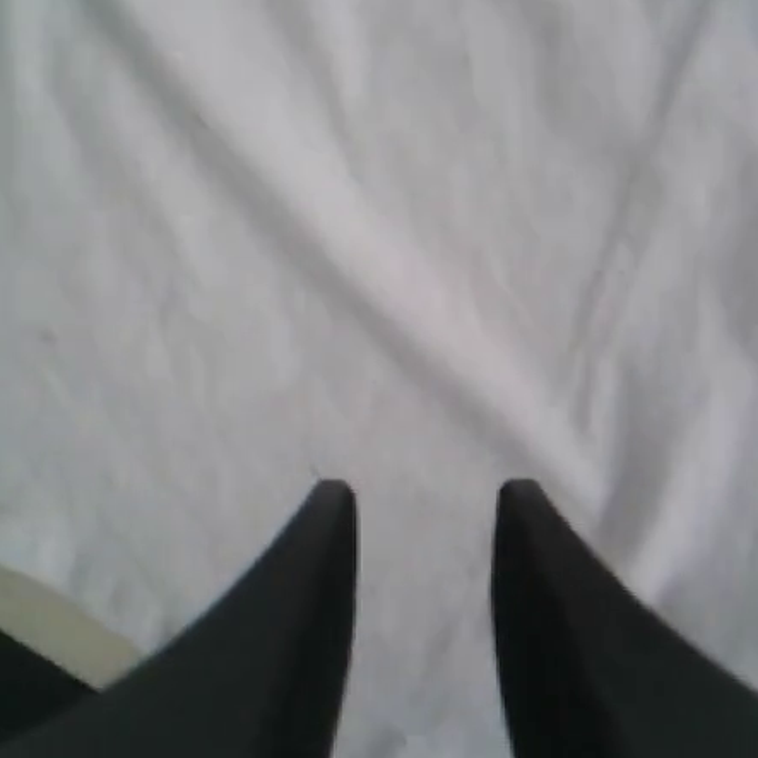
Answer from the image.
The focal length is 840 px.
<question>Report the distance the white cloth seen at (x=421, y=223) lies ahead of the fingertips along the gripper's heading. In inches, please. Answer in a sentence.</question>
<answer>Moving straight along its axis, the tool tip reaches the level of the white cloth seen at (x=421, y=223) after 5.5 inches.</answer>
